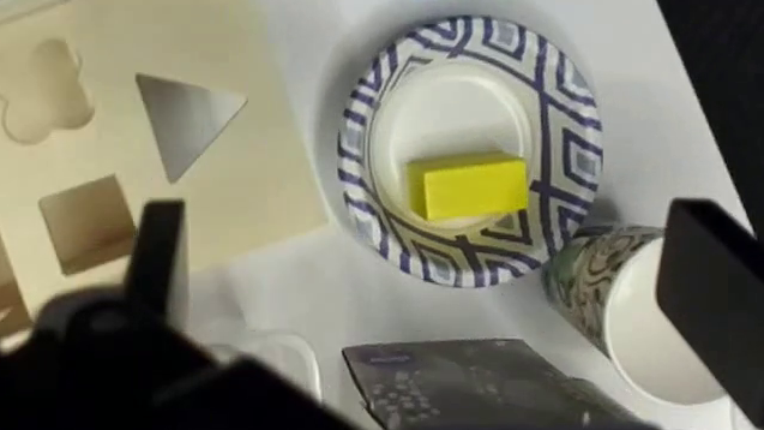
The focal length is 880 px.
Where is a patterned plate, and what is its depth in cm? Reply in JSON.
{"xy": [469, 85], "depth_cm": 50.8}
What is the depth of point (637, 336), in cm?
45.0
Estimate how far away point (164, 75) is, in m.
0.36
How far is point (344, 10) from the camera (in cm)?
50.1
